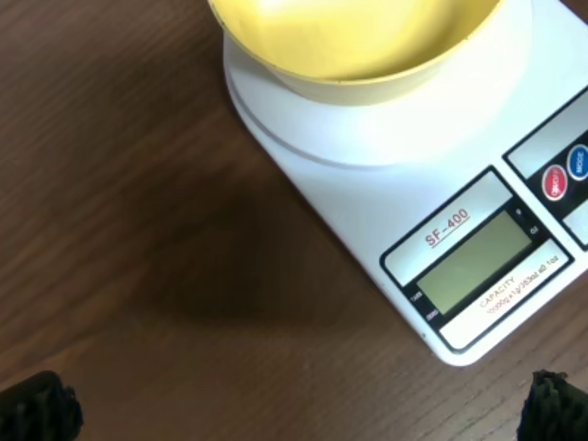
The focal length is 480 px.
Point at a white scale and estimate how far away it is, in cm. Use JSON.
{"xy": [484, 180], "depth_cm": 21.3}
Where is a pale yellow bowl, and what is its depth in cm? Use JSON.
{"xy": [353, 33], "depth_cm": 21.5}
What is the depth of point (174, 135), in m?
0.262
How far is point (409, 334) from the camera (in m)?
0.227
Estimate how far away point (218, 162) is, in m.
0.256
